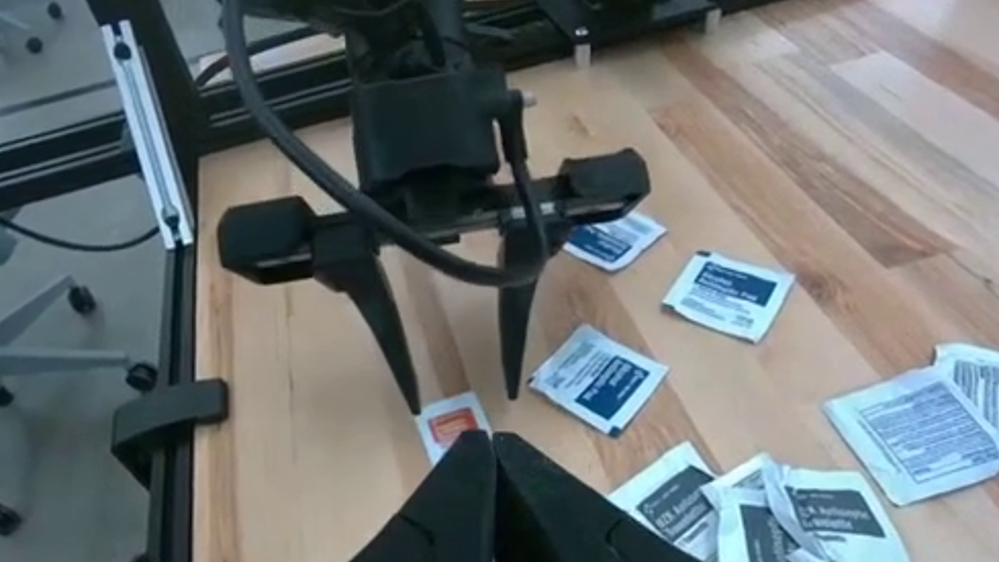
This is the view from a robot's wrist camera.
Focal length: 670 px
How far should the jaws open to grab the blue-marked packet located at (597, 379)? Report lengths in inches.
Answer:
about 1.9 inches
